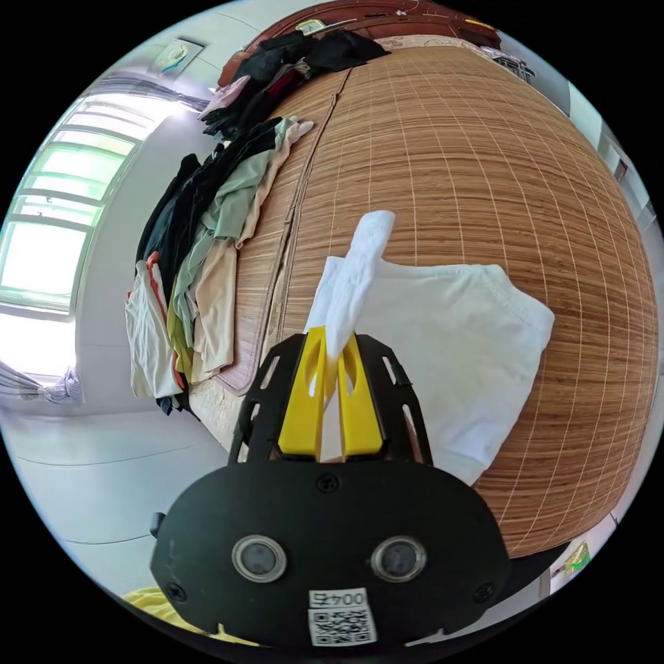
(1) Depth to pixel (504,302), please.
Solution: 188 millimeters
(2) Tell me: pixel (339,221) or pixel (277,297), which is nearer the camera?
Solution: Pixel (339,221)
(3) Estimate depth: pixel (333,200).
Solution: 345 millimeters
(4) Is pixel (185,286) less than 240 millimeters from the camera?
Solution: No
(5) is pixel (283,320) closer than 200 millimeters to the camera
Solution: No
